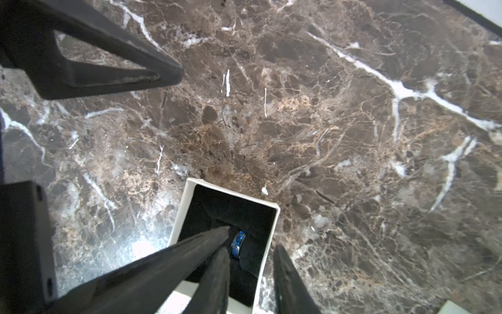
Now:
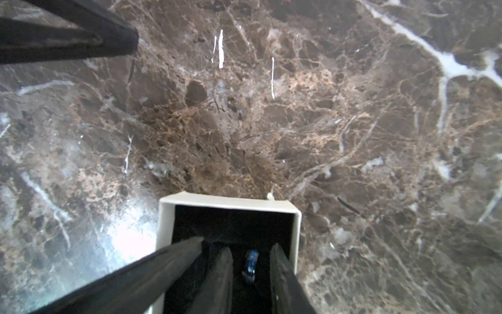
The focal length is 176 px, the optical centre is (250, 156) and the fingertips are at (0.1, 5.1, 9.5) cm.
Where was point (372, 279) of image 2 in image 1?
[346, 256]
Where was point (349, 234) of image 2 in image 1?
[326, 219]
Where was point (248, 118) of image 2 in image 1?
[247, 132]
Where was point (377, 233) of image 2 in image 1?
[349, 219]
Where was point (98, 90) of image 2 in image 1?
[140, 114]
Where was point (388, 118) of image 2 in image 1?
[354, 130]
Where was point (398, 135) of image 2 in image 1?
[362, 142]
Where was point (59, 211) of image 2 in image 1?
[108, 201]
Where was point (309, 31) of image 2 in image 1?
[291, 68]
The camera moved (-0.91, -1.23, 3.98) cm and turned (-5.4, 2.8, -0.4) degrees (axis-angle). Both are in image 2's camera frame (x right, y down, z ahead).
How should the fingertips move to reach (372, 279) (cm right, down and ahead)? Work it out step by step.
In image 1: (346, 256)
Lens distortion: small
Without the rotation = (346, 256) rotated by (5.4, -2.8, 0.4) degrees = (330, 234)
Parallax in y = 234 - 279 = -45 px
Pixels from centre = 234 - 156 = 78 px
Depth = (focal length * move down - pixels from centre * move ahead) / parallax = (176 * (-1.23) - 78 * 3.98) / (-45) = (-216.48 - 310.44) / (-45) = -526.92 / (-45) = 11.7 cm
Right of the camera ≈ 8.2 cm
Down from the camera ≈ 7.6 cm
Offset = (right, down, depth) - fingertips = (8.2, 7.6, 11.7) - (0.1, 5.1, 9.5) = (8.1, 2.5, 2.2) cm
Would closing now pinch that exact spot? no
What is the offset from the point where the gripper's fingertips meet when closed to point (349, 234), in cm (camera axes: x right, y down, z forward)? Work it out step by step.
In image 1: (326, 219)
Lens distortion: small
Without the rotation = (326, 219) rotated by (5.4, -2.8, 0.4) degrees = (314, 200)
Parallax in x = 314 - 349 = -35 px
Pixels from centre = 314 - 250 = 64 px
Depth = (focal length * move right - pixels from centre * move ahead) / parallax = (176 * (-0.91) - 64 * 3.98) / (-35) = (-160.16 - 254.72) / (-35) = -414.88 / (-35) = 11.9 cm
Right of the camera ≈ 6.8 cm
Down from the camera ≈ 5.0 cm
Offset = (right, down, depth) - fingertips = (6.8, 5.0, 11.9) - (0.1, 5.1, 9.5) = (6.7, -0.1, 2.4) cm
Would closing now pinch that exact spot? no
